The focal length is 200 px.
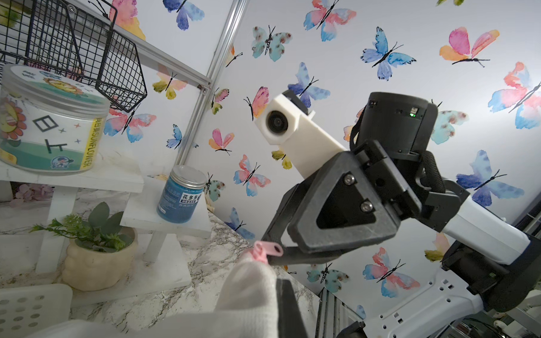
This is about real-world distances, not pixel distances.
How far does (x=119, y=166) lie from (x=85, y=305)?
23.3 cm

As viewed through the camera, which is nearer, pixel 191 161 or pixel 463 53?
pixel 463 53

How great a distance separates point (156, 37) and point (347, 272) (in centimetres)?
87.6

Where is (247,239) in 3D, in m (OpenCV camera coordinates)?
(-0.087, 0.257, 0.767)

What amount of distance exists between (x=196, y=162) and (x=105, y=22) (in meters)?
0.480

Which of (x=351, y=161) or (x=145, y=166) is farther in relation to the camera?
(x=145, y=166)

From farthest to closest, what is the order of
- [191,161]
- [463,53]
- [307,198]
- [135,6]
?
1. [191,161]
2. [463,53]
3. [135,6]
4. [307,198]

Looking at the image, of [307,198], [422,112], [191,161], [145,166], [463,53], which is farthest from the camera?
[191,161]

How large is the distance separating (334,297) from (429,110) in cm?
69.4

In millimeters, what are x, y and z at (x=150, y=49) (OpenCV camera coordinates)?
(-307, -286, 524)

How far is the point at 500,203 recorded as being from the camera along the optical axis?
1.709ft

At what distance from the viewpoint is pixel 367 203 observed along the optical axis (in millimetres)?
124

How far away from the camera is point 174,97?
0.685 m

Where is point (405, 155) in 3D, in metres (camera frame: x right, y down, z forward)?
(0.127, -0.011, 0.190)

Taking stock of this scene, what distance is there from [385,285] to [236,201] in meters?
0.569

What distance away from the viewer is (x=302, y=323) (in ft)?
0.216

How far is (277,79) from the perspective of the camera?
700 mm

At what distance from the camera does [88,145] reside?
0.240 m

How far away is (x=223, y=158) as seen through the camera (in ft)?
2.562

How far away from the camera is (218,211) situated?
0.802m

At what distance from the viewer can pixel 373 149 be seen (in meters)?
0.142

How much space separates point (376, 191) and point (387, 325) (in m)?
0.366
